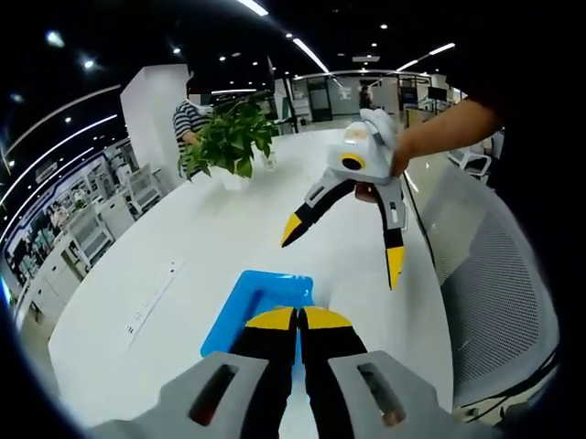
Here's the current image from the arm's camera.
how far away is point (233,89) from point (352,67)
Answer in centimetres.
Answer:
363.3 cm
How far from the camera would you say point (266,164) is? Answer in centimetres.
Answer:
85.9 cm
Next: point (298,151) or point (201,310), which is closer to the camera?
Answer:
point (201,310)
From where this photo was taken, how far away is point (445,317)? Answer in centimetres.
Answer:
21.0 cm
